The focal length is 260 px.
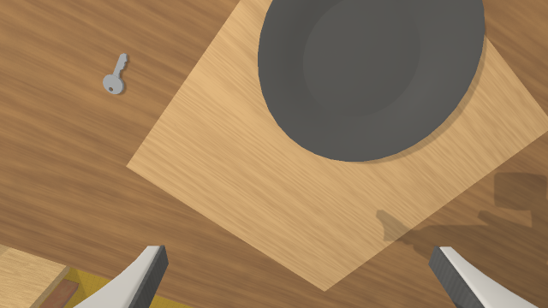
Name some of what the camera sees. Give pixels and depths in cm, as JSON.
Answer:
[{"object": "plate", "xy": [366, 71], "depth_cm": 24.2}, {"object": "key", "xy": [115, 77], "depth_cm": 24.9}]

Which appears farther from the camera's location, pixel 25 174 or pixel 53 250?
pixel 53 250

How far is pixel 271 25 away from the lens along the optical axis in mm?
210

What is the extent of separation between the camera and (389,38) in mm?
230

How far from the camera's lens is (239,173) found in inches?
11.58

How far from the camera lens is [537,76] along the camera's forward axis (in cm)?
24.7

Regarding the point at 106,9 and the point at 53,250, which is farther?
the point at 53,250

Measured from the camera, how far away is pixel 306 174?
0.29 metres

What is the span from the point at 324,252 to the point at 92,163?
11.69 inches

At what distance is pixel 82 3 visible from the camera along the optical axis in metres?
0.23

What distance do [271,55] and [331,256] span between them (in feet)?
0.86

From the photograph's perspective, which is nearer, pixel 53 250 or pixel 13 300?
pixel 53 250

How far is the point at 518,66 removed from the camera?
24.3 centimetres

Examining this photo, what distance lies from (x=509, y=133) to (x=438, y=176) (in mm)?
78

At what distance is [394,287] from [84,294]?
1.98m

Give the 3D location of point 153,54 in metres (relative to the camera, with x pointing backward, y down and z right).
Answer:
(-0.242, -0.092, -0.110)

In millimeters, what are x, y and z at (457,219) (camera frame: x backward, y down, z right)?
(-319, 79, 222)

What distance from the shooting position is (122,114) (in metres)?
0.27
